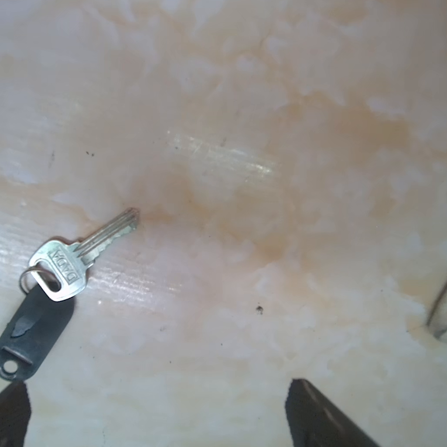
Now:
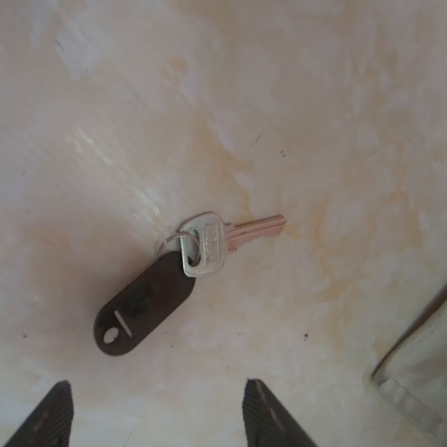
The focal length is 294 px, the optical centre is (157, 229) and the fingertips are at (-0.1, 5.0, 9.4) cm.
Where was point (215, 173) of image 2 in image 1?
[32, 206]
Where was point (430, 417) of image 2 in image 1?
out of view
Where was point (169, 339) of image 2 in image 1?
[87, 351]
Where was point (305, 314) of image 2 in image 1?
[240, 287]
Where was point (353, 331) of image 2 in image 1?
[340, 283]
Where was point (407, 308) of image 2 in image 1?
[442, 225]
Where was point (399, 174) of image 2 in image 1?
[280, 80]
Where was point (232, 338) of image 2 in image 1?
[156, 335]
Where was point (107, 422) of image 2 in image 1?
[75, 425]
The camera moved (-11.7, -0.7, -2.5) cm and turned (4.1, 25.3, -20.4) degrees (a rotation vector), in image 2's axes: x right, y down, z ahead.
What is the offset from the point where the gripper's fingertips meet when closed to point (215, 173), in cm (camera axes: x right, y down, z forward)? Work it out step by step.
In image 1: (32, 206)
Lens distortion: small
With the camera's turn undone = (32, 206) rotated by (-4.1, -25.3, 20.4) degrees = (-146, 137)
Disparity in x = -146 − 215 = -361 px
Pixels from centre = -146 − 157 = -303 px
Depth = (focal length × move right − pixels from centre × move ahead) / disparity = (294 × (-11.7) − (-303) × (-2.5)) / (-361) = (-3439.8 − 757.5) / (-361) = -4197.3 / (-361) = 11.6 cm
Right of the camera = (x − centre x) × depth / focal length = (215 − 157) × 11.6 / 294 = 2.3 cm
Down from the camera = (y − centre y) × depth / focal length = (173 − 229) × 11.6 / 294 = -2.2 cm
Offset = (right, down, depth) − fingertips = (2.3, -2.2, 11.6) − (-0.1, 5.0, 9.4) = (2.4, -7.2, 2.2) cm
Is that point where the fingertips would close? no
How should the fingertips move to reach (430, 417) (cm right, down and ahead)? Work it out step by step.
In image 1: out of view, so can't triangulate
Depth ≈ 20.4 cm
Right of the camera ≈ 19.0 cm
Down from the camera ≈ 12.4 cm
Offset = (right, down, depth) − fingertips = (19.0, 12.4, 20.4) − (-0.1, 5.0, 9.4) = (19.1, 7.4, 11.0) cm
Is that point where the fingertips would close? no
